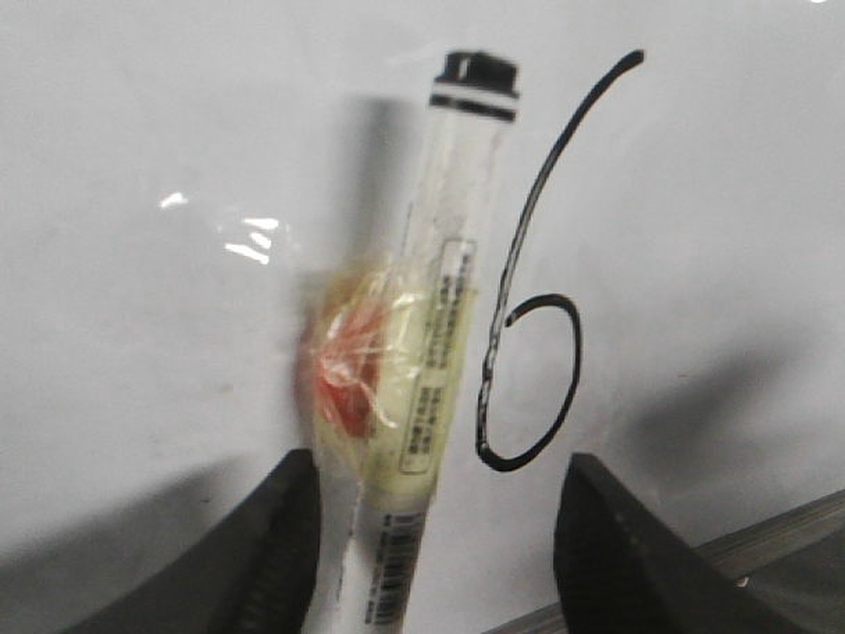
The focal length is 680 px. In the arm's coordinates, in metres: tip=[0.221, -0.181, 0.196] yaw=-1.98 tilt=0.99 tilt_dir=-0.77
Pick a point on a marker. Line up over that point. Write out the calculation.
Marker: at (424, 376)
Going straight down, the gripper lands at: (410, 516)
Gap right in the picture: about -0.007 m, after correcting for the viewing angle (in raw pixels, the point is right of the landing spot)
Gap up in the picture: about 0.020 m
Picture right, in the arm's axes = (cos(yaw), sin(yaw)) = (cos(-1.98), sin(-1.98)) = (-0.398, -0.917)
Picture up, in the arm's axes = (-sin(yaw), cos(yaw)) = (0.917, -0.398)
Move = gap right * picture right + gap up * picture up = -0.007 * (-0.398, -0.917) + 0.020 * (0.917, -0.398) = (0.021, -0.002) m
Target = tip + move = (0.221, -0.181) + (0.021, -0.002) = (0.242, -0.183) m
Distance to move = sqrt(0.021^2 + (-0.002)^2) = 0.021 m
Lined up before moving (within 0.02 m)? 0.021 >= 0.02, so no
